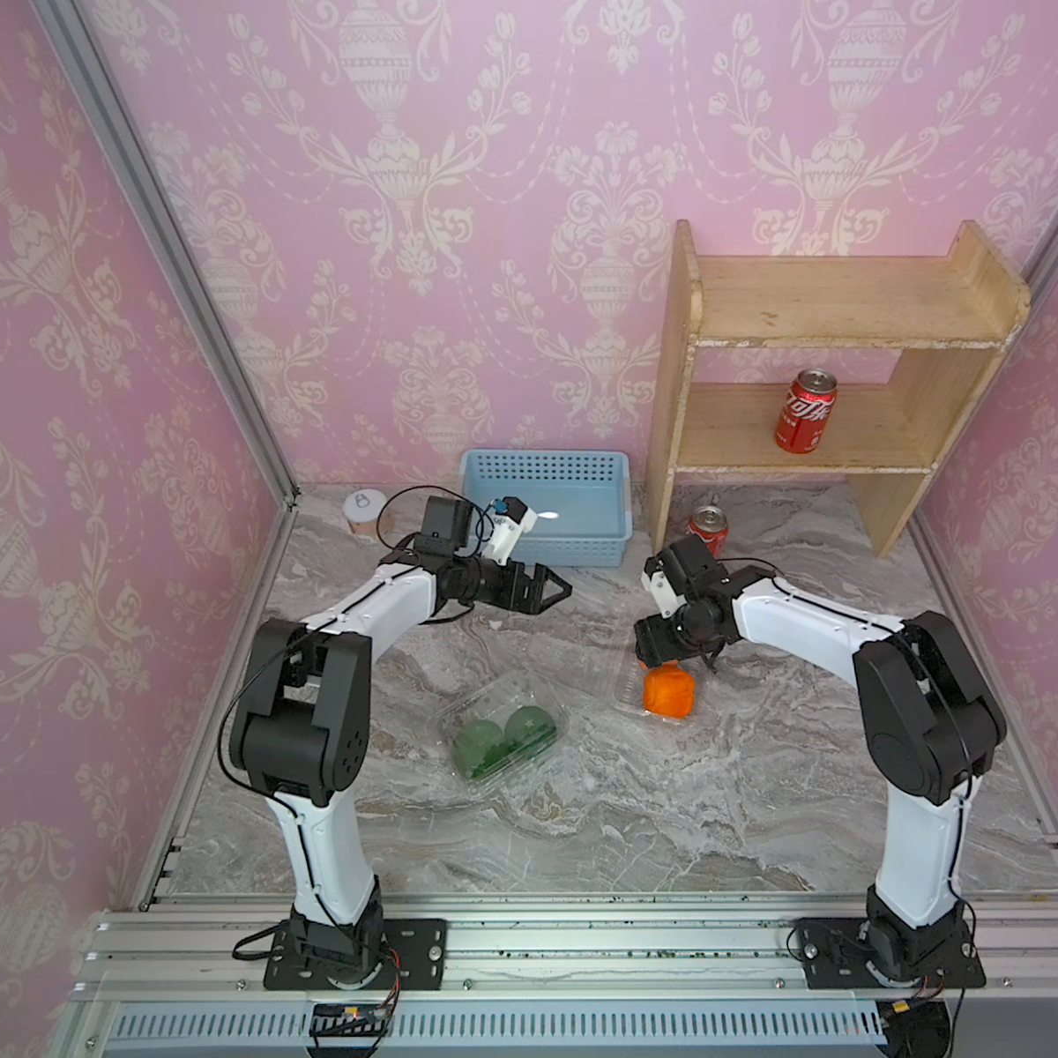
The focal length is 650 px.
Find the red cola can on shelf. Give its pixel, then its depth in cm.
(800, 429), 94.9 cm
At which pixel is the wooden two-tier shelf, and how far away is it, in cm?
(892, 439), 99.8 cm
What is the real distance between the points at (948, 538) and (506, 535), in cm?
82.1
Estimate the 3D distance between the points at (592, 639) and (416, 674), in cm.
27.3
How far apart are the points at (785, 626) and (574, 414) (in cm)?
62.1
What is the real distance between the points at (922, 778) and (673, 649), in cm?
39.1
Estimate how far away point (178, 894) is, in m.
0.806
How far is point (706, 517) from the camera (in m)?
1.031
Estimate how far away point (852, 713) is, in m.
0.945
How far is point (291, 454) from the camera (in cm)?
120.9
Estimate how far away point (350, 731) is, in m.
0.526
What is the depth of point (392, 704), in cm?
95.8
